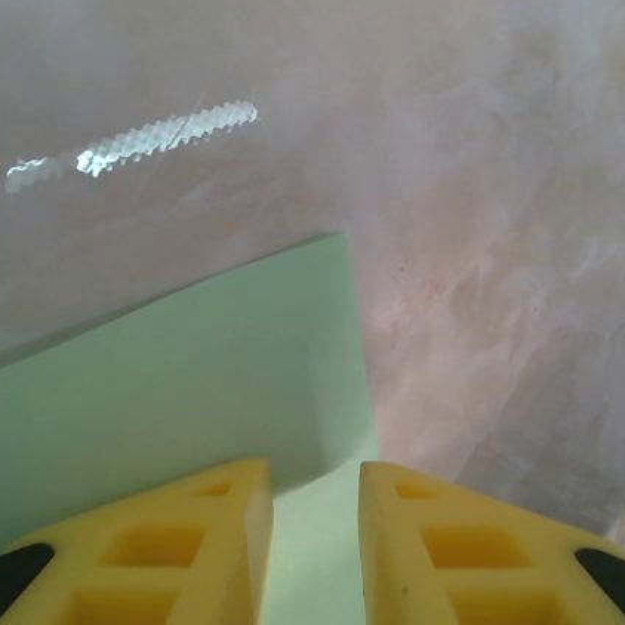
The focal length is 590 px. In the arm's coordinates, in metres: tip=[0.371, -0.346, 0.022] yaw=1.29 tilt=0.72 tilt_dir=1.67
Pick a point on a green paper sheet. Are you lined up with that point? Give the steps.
Green paper sheet: at (240, 365)
Spot straight below the gripper: (294, 473)
Offset right in the image ≈ -0.010 m
Offset up in the image ≈ 0.021 m
Image right, in the arm's axes = (cos(yaw), sin(yaw)) = (cos(1.29), sin(1.29)) = (0.277, 0.961)
Image up, in the arm's axes = (-sin(yaw), cos(yaw)) = (-0.961, 0.277)
Move = offset right × image right + offset up × image up = -0.010 × (0.277, 0.961) + 0.021 × (-0.961, 0.277) = (-0.023, -0.004) m
New position = tip + move = (0.371, -0.346) + (-0.023, -0.004) = (0.348, -0.350) m
Distance to move = √((-0.023)² + (-0.004)²) = 0.023 m
Lined up (within 0.02 m)? 0.023 ≥ 0.02, so no
